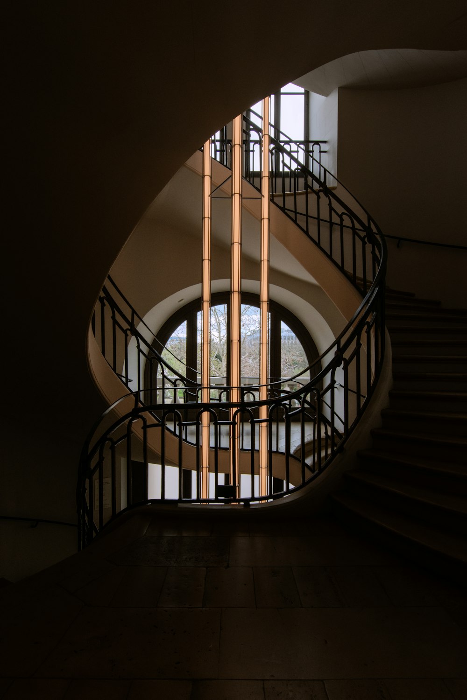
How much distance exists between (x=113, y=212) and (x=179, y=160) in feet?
1.78

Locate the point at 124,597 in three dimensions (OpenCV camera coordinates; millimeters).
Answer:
(-562, 1283, 2154)

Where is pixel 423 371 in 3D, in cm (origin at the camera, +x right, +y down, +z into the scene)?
(192, 22, 419)

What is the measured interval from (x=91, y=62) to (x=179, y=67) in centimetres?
41

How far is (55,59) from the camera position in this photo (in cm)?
178

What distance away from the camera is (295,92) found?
8758mm

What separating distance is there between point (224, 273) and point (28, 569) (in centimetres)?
569

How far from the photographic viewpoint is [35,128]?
206cm

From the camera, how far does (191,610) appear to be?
2.04 m

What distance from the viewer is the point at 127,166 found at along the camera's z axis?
2449 mm

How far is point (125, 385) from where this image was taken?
16.1ft

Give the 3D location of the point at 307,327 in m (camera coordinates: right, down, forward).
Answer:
(1.64, -0.49, 9.22)

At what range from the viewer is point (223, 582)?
7.54ft

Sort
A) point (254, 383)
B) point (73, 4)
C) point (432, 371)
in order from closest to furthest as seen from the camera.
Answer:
point (73, 4)
point (432, 371)
point (254, 383)

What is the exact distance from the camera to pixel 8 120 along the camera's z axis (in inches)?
77.7

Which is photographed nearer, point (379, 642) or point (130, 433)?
point (379, 642)

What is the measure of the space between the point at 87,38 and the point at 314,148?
277 inches

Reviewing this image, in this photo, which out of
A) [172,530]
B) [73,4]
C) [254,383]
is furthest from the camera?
[254,383]

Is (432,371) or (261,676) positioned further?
(432,371)

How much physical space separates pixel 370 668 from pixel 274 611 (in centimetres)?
51

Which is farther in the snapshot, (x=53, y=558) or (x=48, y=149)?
(x=53, y=558)

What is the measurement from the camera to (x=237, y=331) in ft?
13.8

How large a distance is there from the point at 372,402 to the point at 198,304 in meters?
5.93
